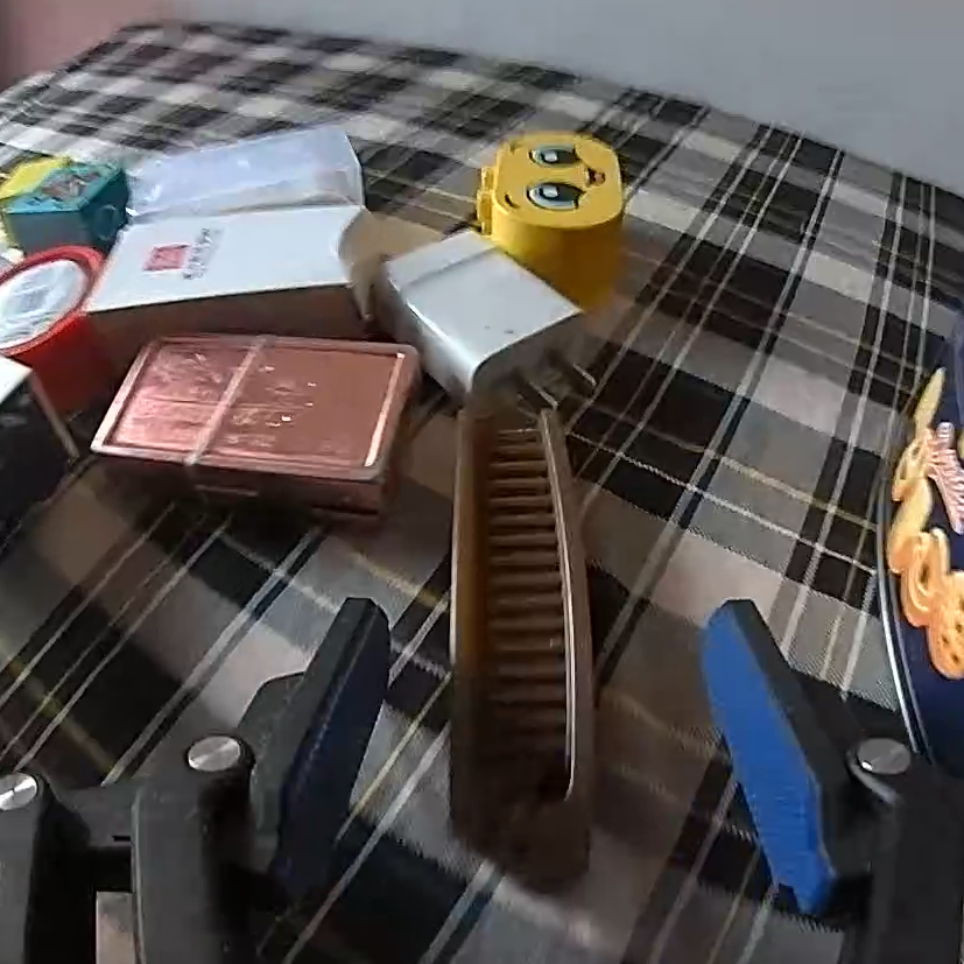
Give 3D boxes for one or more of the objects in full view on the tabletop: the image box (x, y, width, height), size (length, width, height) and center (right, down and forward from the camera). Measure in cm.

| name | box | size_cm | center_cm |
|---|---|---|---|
| brown comb | [450, 410, 144, 475] | [9.4, 2.5, 1.5] | [0.7, 2.8, 13.5] |

